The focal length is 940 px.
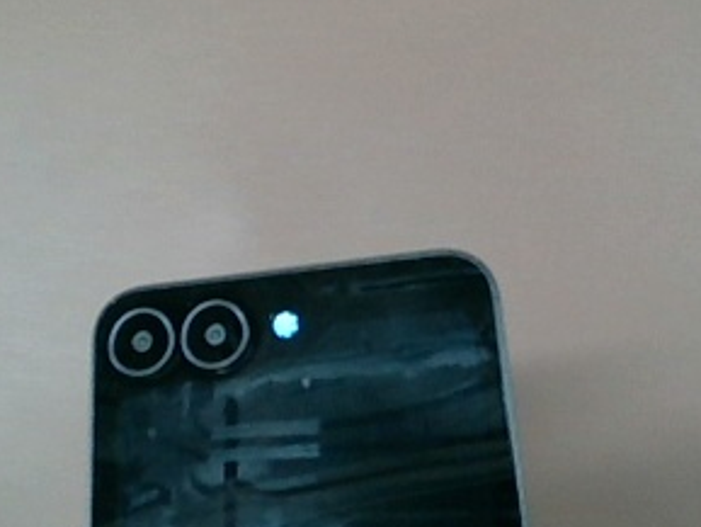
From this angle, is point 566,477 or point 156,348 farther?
point 566,477

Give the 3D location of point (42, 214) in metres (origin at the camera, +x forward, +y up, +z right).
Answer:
(0.345, 0.018, -0.112)

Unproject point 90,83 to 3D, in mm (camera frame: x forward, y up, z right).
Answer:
(352, 67, -97)

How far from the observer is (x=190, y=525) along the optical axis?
15.2 centimetres

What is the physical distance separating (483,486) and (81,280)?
9.02 inches

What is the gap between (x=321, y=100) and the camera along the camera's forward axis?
1.162 feet

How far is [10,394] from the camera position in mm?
337

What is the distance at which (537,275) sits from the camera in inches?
13.75

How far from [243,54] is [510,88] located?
103 mm

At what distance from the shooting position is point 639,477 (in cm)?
34.2

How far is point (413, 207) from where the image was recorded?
351mm

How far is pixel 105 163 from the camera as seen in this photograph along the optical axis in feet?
1.142

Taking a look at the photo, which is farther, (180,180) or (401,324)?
(180,180)

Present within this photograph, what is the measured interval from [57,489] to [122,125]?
0.133m

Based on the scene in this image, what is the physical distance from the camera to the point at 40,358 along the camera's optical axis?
0.339m

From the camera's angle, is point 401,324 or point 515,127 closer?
point 401,324

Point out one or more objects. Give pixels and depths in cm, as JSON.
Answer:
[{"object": "small black phone", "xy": [309, 525], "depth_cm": 15.0}]

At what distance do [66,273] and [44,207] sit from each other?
0.084 feet
